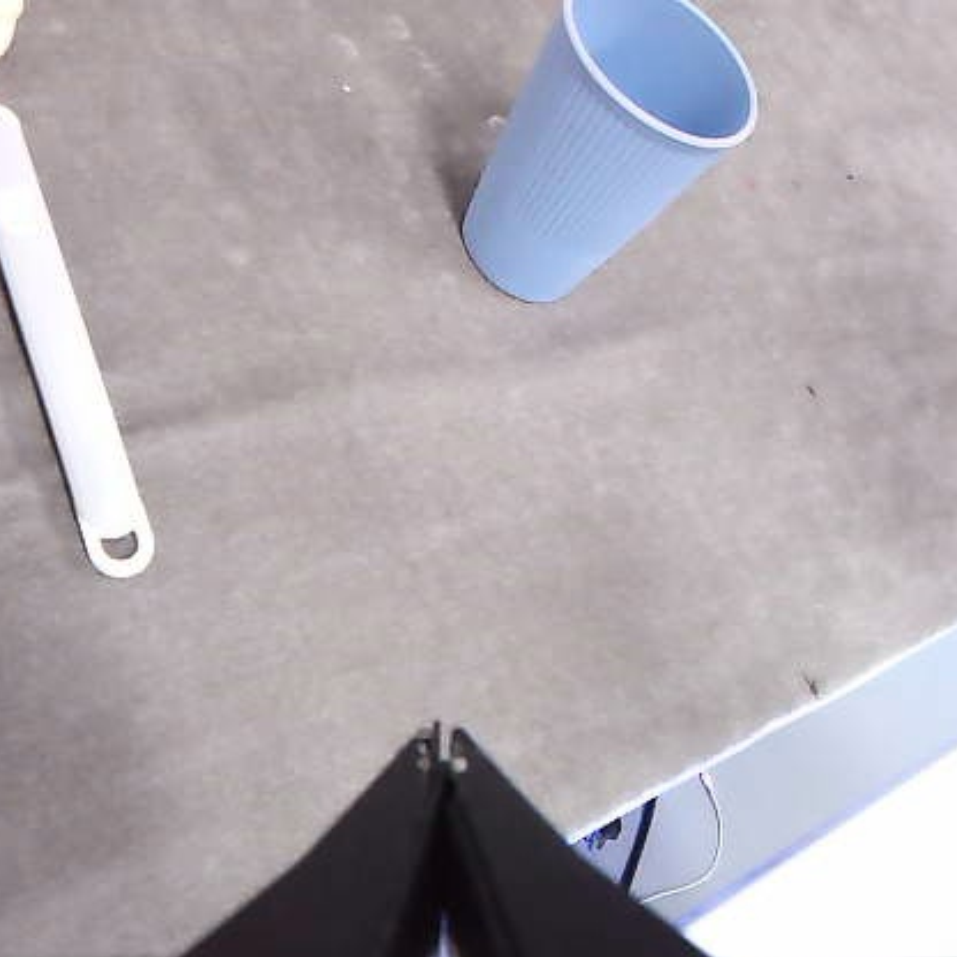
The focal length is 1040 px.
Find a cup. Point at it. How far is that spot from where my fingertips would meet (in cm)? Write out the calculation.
Where the fingertips would meet: at (439, 764), depth ≈ 13.3 cm
Cup: at (649, 79), depth ≈ 41.5 cm
Ahead = object depth - fingertip depth = 41.5 - 13.3 = 28.2 cm
Right of the fingertips ≈ 8.3 cm
Down from the fingertips ≈ -21.4 cm
Total distance = √(ahead² + right² + down²) = √(28.2² + 8.3² + (-21.4)²) = 36.4 cm
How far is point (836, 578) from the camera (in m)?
0.458
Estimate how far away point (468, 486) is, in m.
0.391
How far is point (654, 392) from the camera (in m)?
0.460
